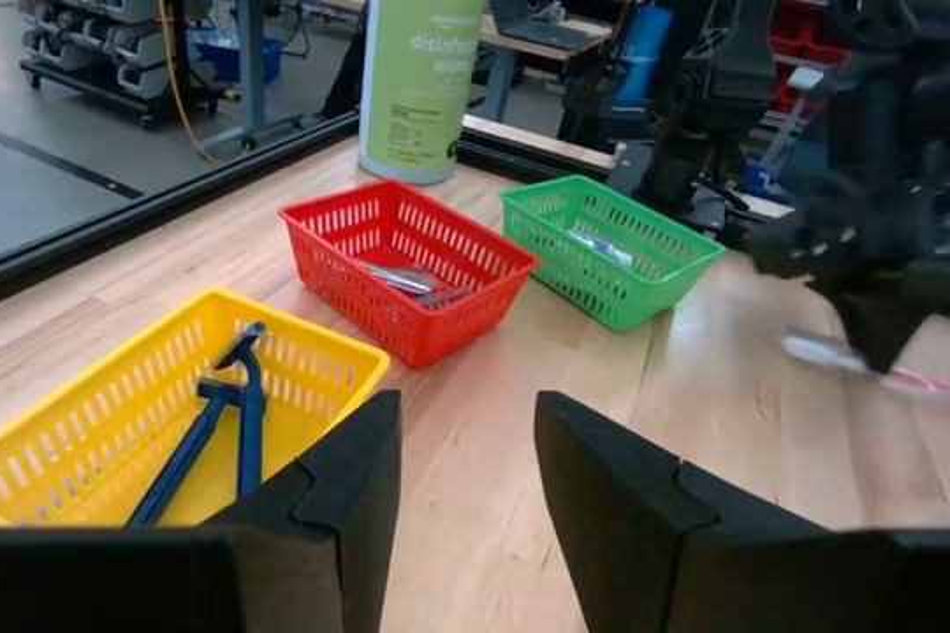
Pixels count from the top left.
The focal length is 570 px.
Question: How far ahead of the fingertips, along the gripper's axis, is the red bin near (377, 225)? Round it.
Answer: about 37cm

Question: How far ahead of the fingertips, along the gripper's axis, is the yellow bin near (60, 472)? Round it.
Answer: about 11cm

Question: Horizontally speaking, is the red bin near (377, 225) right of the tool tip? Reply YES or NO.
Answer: NO

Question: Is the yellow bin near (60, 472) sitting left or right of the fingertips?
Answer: left

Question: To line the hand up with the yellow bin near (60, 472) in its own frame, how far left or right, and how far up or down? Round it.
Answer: 17cm to the left; 9cm down

